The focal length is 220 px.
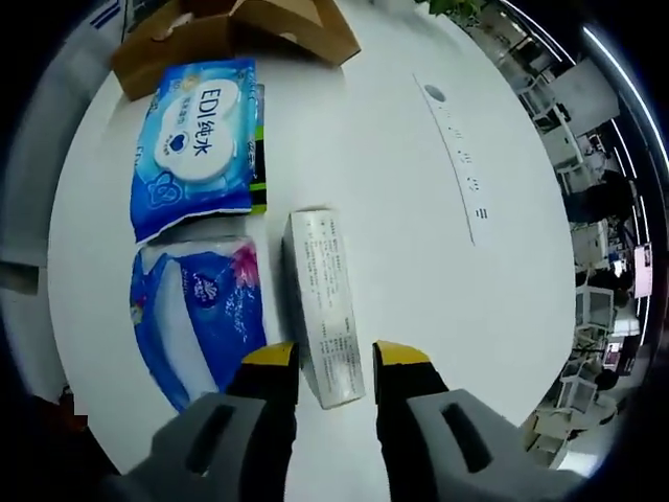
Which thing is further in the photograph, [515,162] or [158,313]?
[515,162]

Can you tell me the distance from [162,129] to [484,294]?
1.265ft

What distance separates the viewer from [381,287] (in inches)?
7.48

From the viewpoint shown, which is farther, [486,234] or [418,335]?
[486,234]

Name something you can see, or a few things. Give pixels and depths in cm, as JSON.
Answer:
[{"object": "white carton", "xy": [324, 303], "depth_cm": 11.4}]

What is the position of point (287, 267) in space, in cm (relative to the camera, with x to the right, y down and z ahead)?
(-3.3, 1.4, 15.1)

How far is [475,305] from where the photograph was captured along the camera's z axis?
21.8 centimetres

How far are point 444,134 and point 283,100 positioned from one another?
0.217 metres

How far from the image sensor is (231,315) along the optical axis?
0.110m

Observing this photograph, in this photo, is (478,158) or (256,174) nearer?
(256,174)

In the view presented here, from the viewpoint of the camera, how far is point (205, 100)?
0.137 m

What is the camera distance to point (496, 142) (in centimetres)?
30.0

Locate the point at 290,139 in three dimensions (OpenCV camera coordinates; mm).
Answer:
(-43, -103, 191)

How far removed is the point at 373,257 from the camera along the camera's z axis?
193 mm

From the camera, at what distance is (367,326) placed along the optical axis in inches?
7.12

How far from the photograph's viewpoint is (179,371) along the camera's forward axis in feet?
0.284

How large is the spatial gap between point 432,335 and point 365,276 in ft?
0.320

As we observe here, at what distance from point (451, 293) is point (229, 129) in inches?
10.29
